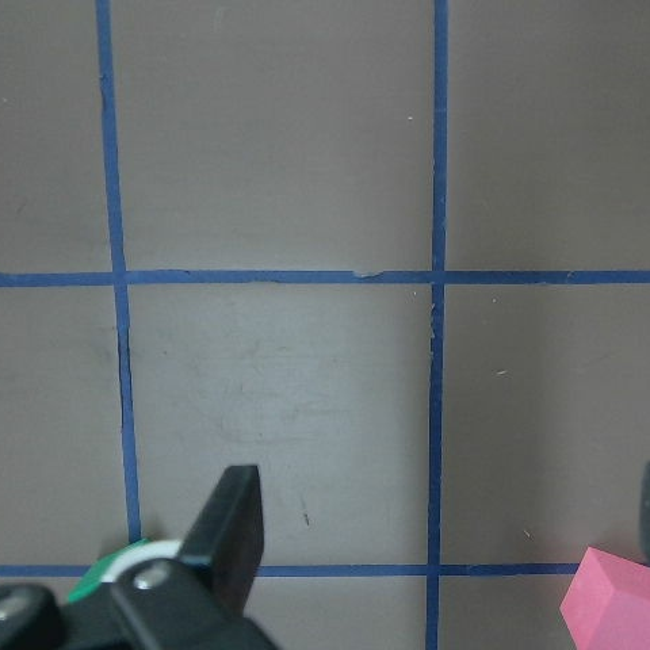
Does the pink cube sit on the left-hand side of the gripper in this picture? Return a boolean. Answer: False
Distance from the jaw tips to the pink cube along the approach axis? Answer: About 25.5 centimeters
Please report the up or down distance, in the wrist camera image, between the gripper's pointing line and the pink cube. Answer: Down 21.9 centimeters
